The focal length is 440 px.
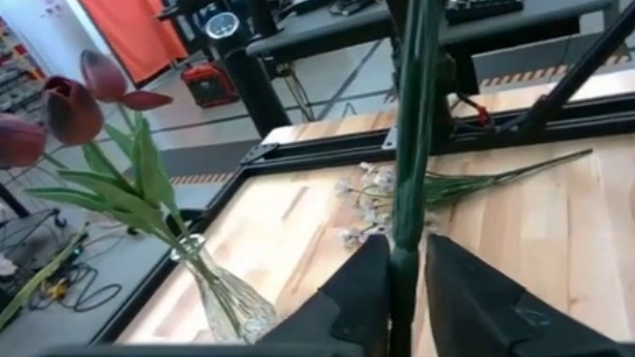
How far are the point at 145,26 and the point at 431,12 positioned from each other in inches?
231.51

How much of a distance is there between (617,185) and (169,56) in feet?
18.820

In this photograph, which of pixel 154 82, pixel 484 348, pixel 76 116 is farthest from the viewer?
pixel 154 82

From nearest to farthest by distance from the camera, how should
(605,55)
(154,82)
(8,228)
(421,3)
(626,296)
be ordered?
(421,3) → (626,296) → (605,55) → (8,228) → (154,82)

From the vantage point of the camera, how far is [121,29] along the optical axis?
5233 millimetres

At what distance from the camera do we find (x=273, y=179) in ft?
2.615

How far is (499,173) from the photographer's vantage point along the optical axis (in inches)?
21.49

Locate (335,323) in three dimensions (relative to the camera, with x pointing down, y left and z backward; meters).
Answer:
(0.021, -0.003, -0.064)

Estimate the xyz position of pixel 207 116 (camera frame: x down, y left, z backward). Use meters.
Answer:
(-0.565, 0.983, -4.153)

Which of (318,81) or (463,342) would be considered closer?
(463,342)

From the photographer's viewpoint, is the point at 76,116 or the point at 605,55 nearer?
the point at 76,116

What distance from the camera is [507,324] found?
60 mm

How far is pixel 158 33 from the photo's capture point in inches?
213.97

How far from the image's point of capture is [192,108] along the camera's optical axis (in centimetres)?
452.3

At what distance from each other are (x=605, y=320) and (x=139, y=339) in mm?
524

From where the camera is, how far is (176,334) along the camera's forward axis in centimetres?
55.9

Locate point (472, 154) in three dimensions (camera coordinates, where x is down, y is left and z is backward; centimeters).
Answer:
(-3.4, -22.4, -61.7)

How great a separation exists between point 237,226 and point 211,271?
0.888 ft

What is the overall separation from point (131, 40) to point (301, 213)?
5.353 meters

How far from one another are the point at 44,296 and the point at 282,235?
98.29 inches

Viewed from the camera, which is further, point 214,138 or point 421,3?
point 214,138

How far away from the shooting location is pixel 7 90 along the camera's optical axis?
515.7 centimetres

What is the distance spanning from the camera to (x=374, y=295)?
73 mm
